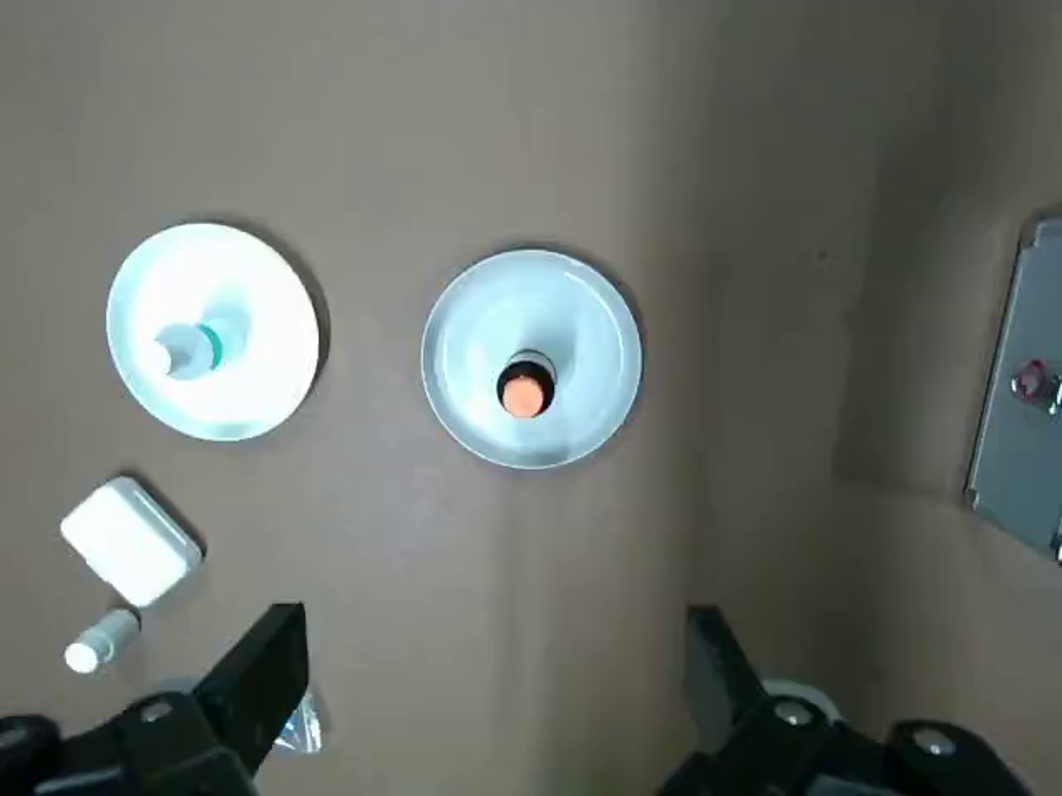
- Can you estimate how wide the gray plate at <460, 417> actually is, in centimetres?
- roughly 18.7 cm
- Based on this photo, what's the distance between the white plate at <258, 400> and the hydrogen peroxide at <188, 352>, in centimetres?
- Just about 7.6 cm.
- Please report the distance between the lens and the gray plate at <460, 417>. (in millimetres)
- Roughly 560 mm.
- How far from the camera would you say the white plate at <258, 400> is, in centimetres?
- 56.2 cm from the camera.
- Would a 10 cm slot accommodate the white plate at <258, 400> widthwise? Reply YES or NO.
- NO
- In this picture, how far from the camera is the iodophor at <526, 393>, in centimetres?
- Maybe 45.9 cm.
